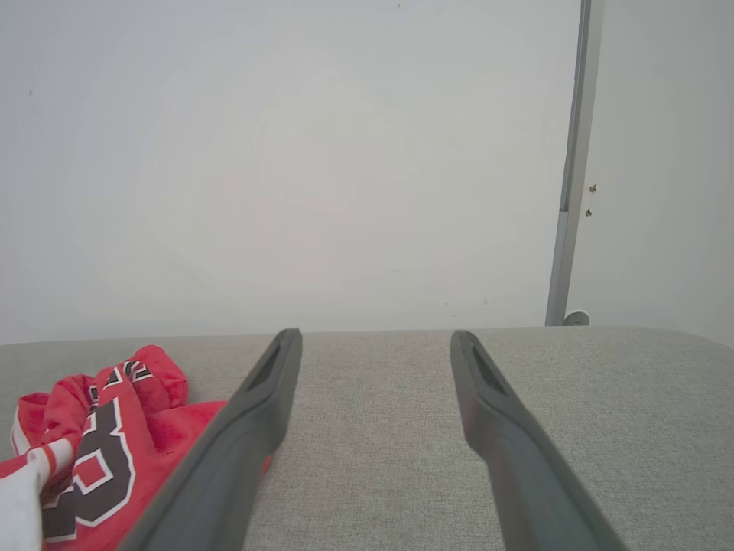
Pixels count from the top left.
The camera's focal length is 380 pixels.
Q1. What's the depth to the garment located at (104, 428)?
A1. 22.6 cm

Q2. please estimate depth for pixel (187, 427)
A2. 26.0 cm

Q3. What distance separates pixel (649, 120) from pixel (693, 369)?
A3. 38.2 cm

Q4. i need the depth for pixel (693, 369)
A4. 35.7 cm

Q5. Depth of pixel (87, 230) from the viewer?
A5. 61.6 cm

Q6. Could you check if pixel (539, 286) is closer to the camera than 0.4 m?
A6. no

